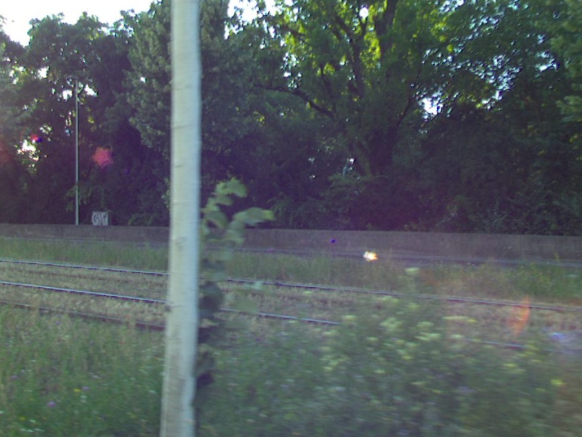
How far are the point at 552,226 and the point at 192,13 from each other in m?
23.4

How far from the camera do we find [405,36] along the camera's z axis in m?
25.6

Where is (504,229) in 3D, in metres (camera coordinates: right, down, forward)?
(7.15, 0.34, 25.05)

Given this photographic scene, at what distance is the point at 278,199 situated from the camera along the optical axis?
3012cm

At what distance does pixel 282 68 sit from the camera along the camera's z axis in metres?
28.7

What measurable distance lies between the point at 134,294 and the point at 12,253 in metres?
9.97

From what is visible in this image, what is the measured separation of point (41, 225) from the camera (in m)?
40.4

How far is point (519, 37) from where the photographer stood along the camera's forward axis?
2239cm

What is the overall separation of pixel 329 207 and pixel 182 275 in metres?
15.7

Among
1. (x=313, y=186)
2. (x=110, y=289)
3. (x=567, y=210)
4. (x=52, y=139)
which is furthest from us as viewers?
(x=52, y=139)

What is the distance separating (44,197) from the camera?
39.0m

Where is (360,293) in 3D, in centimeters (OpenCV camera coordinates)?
(103, 111, 1094)

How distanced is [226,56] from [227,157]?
16672 millimetres

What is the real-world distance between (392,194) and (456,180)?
8.50ft

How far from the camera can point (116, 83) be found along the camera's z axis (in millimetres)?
33711

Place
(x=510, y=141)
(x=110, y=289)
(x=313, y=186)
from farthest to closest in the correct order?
(x=313, y=186) → (x=510, y=141) → (x=110, y=289)

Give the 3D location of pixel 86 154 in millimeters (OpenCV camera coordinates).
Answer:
(-11904, -3620, 38798)

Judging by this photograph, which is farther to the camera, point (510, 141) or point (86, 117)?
point (86, 117)

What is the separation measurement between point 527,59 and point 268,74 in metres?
9.70

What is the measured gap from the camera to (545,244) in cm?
2355

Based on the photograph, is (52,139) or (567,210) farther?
(52,139)

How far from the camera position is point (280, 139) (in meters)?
31.5

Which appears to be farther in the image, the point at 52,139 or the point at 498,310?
the point at 52,139
